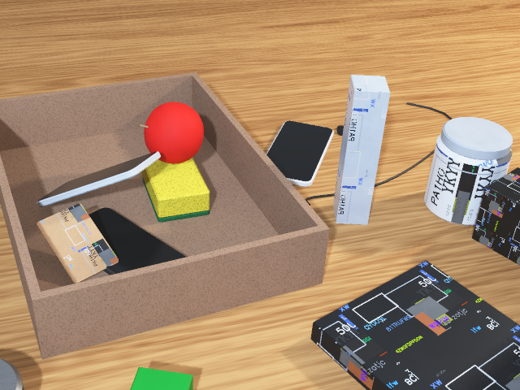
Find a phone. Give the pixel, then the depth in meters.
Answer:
(300, 151), 0.999 meters

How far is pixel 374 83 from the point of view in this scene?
2.603 feet

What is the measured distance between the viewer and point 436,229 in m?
0.879

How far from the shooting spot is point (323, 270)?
775mm

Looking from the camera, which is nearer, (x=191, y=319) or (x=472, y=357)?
(x=472, y=357)

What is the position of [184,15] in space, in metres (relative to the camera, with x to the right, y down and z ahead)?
(-0.150, -0.359, 1.430)

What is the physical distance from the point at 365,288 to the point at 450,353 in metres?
0.132

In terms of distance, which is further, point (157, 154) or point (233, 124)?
point (233, 124)

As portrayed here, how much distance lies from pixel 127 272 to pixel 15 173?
13.20 inches

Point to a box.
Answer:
(360, 148)

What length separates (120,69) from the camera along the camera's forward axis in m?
1.206

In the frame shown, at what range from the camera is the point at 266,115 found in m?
1.098

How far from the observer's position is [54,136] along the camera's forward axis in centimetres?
99.0

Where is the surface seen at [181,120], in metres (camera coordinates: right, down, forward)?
(-0.093, -0.088, 0.854)

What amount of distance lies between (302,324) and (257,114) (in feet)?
1.475

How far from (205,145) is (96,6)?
588 mm

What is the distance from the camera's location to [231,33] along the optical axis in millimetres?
1363

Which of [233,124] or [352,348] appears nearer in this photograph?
[352,348]

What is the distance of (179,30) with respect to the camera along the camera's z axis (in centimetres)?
136.2
